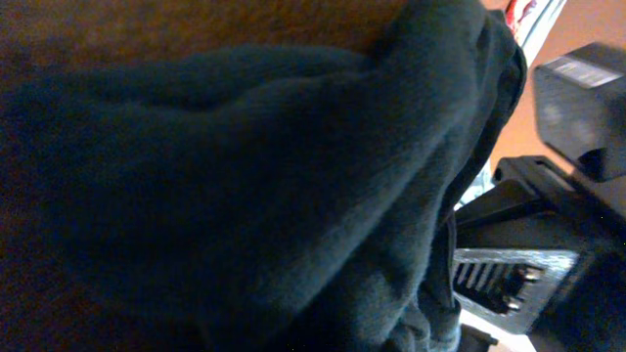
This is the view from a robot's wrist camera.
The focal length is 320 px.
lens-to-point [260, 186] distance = 6 centimeters
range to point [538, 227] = 13 centimeters
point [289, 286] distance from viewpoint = 6 centimeters
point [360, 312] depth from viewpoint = 7 centimeters
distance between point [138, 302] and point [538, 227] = 15 centimeters
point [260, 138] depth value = 6 centimeters
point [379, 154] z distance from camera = 6 centimeters
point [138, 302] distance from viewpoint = 6 centimeters
